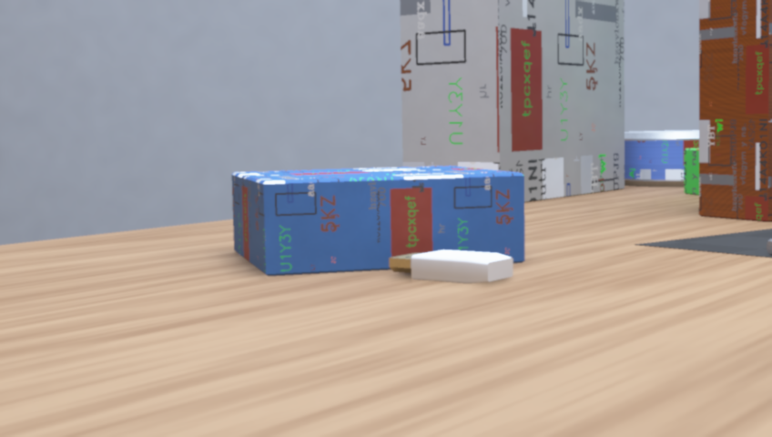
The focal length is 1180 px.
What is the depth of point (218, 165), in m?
3.00
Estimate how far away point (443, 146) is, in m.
0.64
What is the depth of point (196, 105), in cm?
298.6
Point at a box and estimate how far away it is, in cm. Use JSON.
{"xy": [373, 216], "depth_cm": 36.1}
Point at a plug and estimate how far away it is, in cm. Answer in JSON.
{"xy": [454, 266], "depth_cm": 33.1}
